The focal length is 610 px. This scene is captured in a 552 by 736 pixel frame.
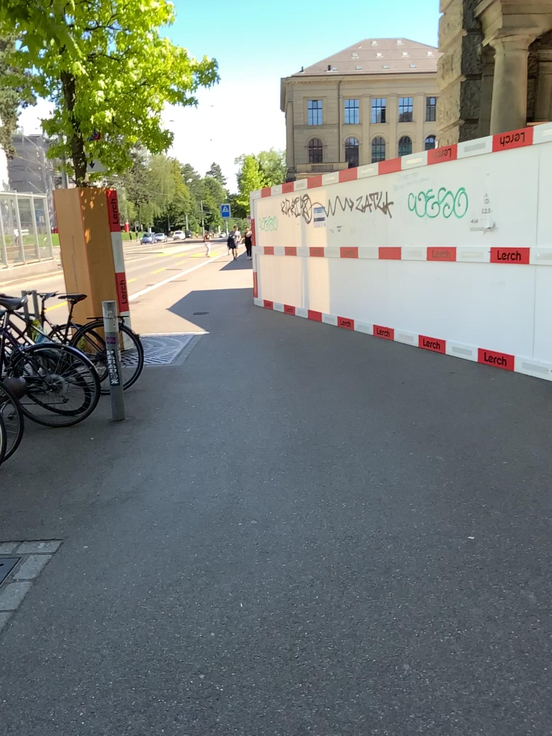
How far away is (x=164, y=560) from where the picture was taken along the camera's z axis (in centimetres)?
277

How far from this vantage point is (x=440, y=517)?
119 inches

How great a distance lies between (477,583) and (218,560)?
1.10m

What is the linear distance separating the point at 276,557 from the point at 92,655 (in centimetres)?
87

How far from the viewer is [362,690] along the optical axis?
1.94 m

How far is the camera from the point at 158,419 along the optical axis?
4770 mm

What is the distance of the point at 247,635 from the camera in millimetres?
2225

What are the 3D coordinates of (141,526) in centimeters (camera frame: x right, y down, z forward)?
(-69, 81, 311)

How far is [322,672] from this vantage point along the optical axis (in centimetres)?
202

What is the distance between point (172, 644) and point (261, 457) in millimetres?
1796

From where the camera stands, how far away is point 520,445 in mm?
3887

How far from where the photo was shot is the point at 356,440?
4.14m

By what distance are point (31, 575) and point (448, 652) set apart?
1.79 metres

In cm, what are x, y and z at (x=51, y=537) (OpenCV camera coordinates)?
(-112, 85, 305)

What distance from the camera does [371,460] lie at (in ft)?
12.4

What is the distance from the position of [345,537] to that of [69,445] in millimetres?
2280

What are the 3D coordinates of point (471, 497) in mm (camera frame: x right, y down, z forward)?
(1017, 688, 3209)

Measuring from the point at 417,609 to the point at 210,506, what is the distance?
1.33 meters
